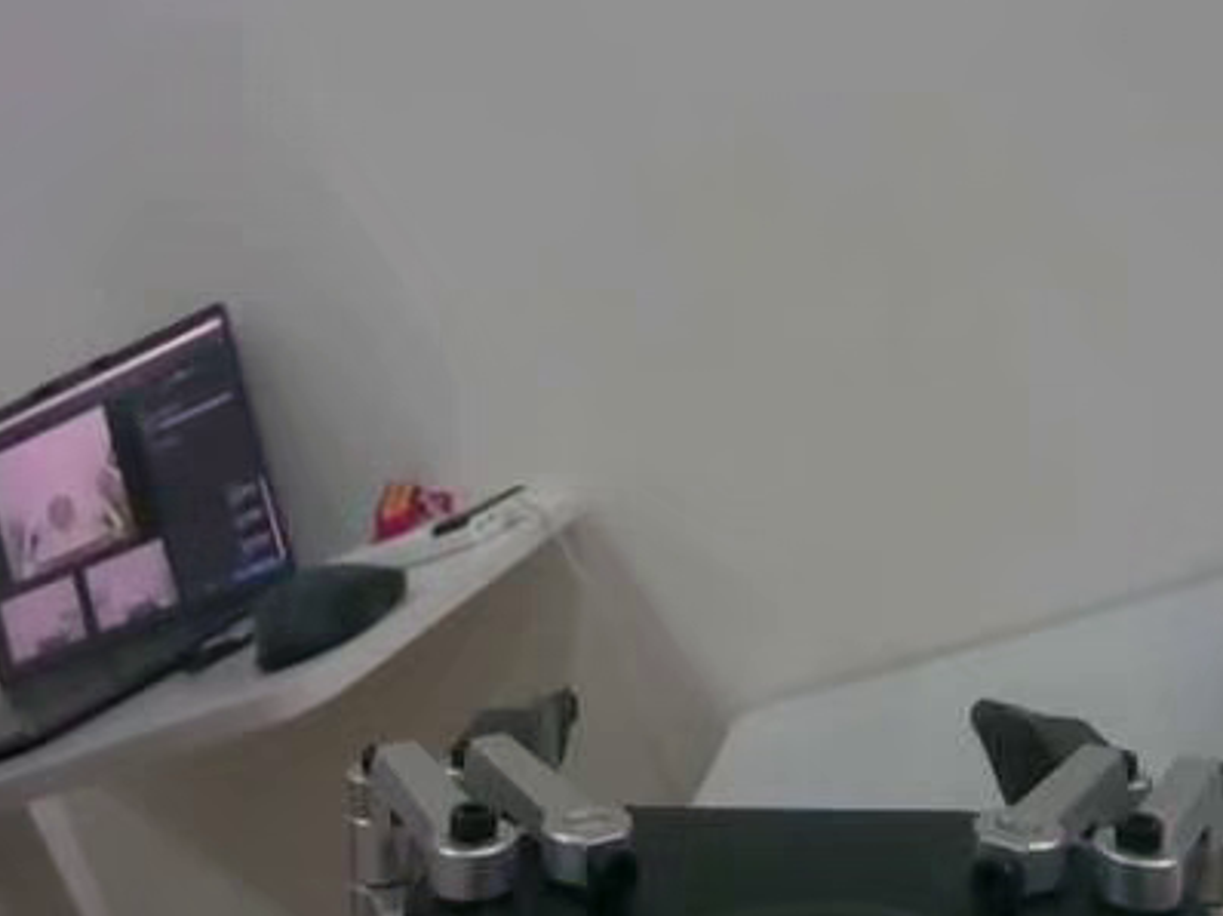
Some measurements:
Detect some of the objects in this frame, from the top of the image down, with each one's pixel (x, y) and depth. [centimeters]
1. red snack packet: [404, 508]; 74.5 cm
2. white power strip: [422, 548]; 69.5 cm
3. black computer mouse: [314, 610]; 52.3 cm

